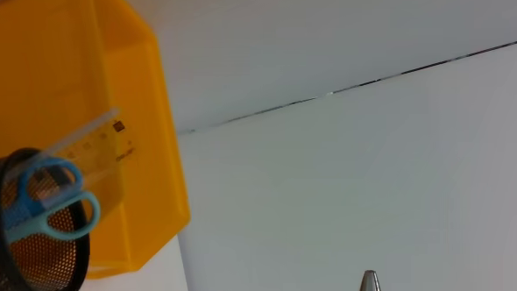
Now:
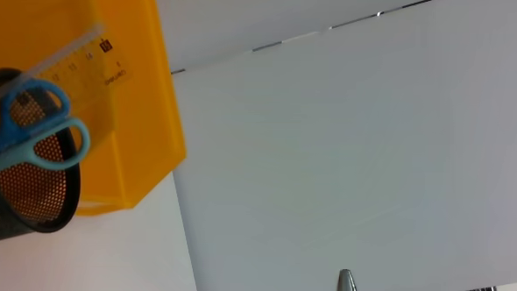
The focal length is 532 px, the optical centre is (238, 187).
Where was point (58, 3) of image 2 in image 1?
[74, 82]
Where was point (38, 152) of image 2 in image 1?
[50, 222]
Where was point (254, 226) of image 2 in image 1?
[257, 285]
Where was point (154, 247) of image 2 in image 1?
out of view
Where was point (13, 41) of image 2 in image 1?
[31, 116]
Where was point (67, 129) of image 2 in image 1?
[79, 202]
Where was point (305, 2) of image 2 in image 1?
[306, 70]
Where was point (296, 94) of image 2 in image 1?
[298, 155]
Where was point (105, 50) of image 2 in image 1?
[118, 130]
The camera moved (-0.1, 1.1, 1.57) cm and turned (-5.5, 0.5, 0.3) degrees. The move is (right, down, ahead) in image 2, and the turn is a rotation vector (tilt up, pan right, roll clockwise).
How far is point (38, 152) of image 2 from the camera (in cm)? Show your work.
Match in image 1: (50, 222)
Lens distortion: small
Without the rotation = (50, 222) rotated by (5.5, -0.5, -0.3) degrees = (45, 172)
Disparity in y = 172 − 152 = 20 px
Pixels from centre = 172 − 187 = -15 px
Depth = (focal length × move down − pixels from centre × move ahead) ÷ disparity = (532 × 1.1 − (-15) × 1.57) ÷ 20 = (585.2 − (-23.55)) ÷ 20 = 608.75 ÷ 20 = 30.4 cm
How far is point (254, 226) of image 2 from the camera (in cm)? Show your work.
Match in image 1: (257, 285)
Lens distortion: small
Without the rotation = (257, 285) rotated by (5.5, -0.5, -0.3) degrees = (253, 233)
Disparity in y = 233 − 226 = 7 px, too small to triangulate
Estimated depth ≈ 78.3 cm
